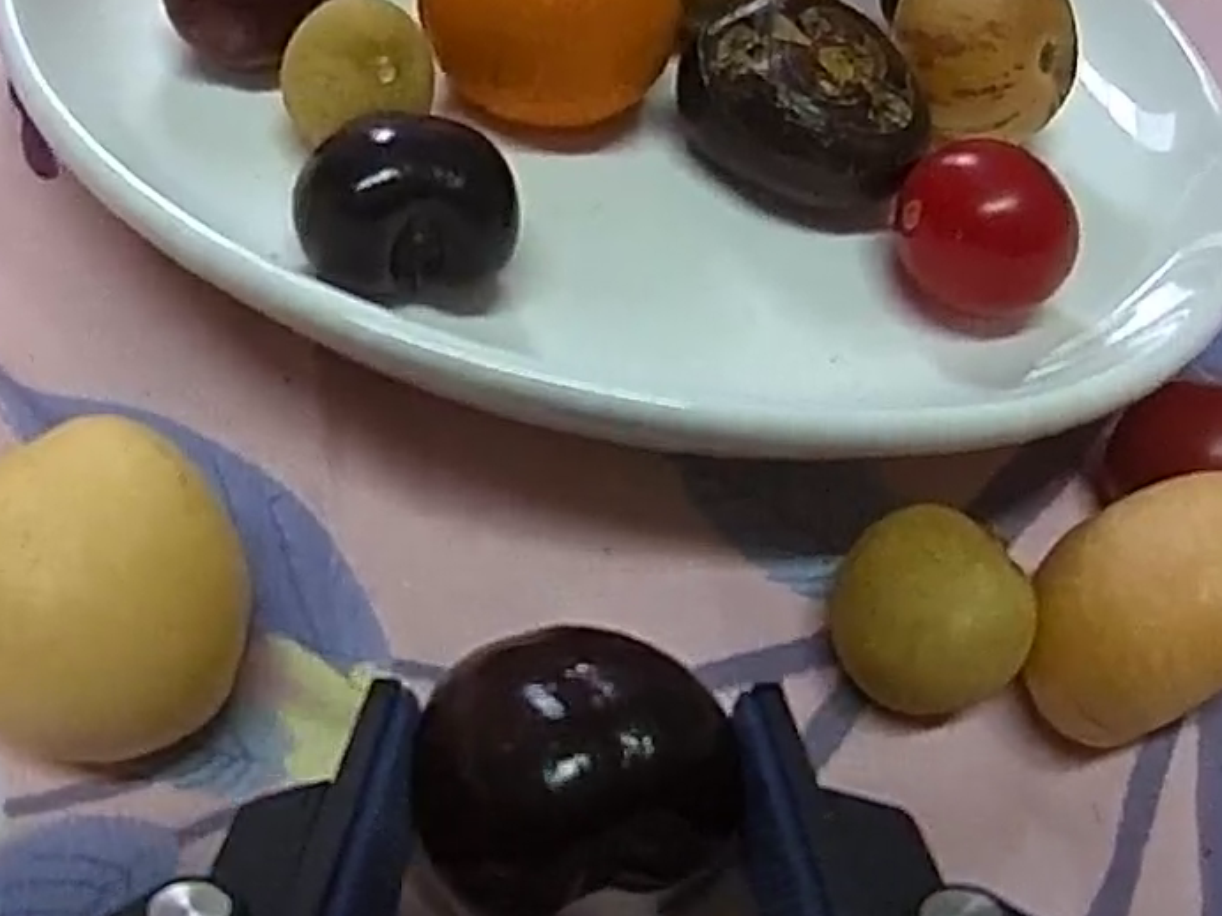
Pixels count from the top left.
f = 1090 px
Suppose the yellow pear slid a tiny bit right within the picture. Would its on-screen distance from the small yellow-green fruit located at (931, 605) grow? Answer: No
Starting your eye at the small yellow-green fruit located at (931, 605) in the image and moving it to the dark purple plum, does your gaze move right or left? Answer: Left
If the yellow pear were pushed to the right in the image, would it end up nearer the photo's centre? Answer: Yes
If the arm adds an item to the right end of the row formed by the dark purple plum and the red tomato located at (1198, 442), which one does it go next to, the red tomato located at (1198, 442) or the dark purple plum? Answer: The red tomato
